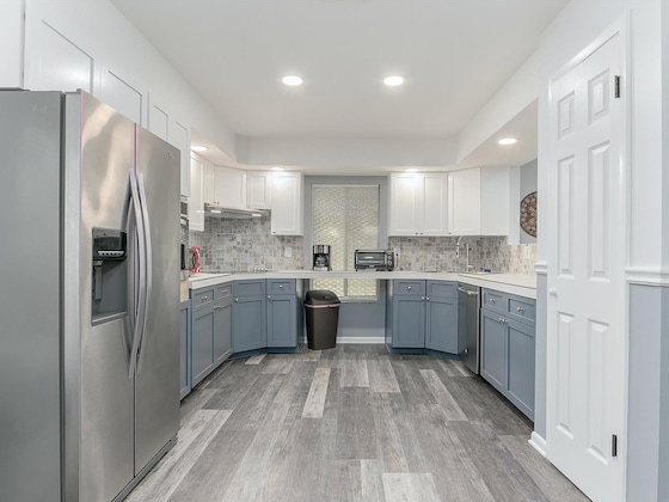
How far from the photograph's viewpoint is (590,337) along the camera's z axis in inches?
73.9

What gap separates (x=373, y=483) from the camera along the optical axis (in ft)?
6.62

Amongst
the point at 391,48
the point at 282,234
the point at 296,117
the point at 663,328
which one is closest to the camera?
the point at 663,328

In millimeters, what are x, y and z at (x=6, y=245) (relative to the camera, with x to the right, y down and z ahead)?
(-1192, -20, 1525)

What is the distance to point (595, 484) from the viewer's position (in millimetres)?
1819

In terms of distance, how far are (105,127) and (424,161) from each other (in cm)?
373

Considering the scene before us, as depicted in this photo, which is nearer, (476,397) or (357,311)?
(476,397)

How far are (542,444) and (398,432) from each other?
833mm

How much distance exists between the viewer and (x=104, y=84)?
2216 millimetres

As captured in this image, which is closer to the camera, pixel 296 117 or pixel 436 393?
pixel 436 393

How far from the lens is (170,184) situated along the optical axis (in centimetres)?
230

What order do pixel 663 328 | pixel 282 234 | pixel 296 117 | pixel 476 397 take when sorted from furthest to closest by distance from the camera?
pixel 282 234
pixel 296 117
pixel 476 397
pixel 663 328

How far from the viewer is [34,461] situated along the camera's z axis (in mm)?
1529

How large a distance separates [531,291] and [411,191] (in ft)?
8.60

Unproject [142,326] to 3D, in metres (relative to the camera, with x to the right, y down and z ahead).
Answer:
(-0.87, 0.34, 1.89)

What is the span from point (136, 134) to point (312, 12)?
1.18 meters

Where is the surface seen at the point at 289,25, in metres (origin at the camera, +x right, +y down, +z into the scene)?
(-0.26, -1.33, 2.45)

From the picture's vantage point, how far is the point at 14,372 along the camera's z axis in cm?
152

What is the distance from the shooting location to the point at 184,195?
345 cm

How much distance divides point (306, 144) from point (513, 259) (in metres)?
2.70

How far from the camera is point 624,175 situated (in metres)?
1.63

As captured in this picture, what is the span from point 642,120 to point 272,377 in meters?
3.29

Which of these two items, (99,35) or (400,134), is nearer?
(99,35)
